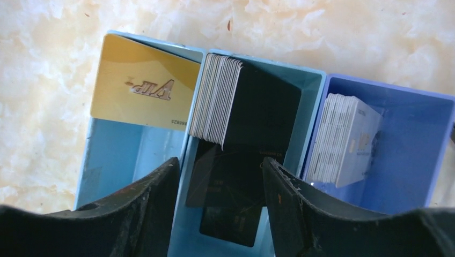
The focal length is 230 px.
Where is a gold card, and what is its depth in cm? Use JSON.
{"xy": [147, 77], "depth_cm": 16.2}
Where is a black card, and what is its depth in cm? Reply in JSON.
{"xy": [229, 224], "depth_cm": 22.0}
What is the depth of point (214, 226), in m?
0.222
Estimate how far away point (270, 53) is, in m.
0.212
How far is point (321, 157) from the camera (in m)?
0.138
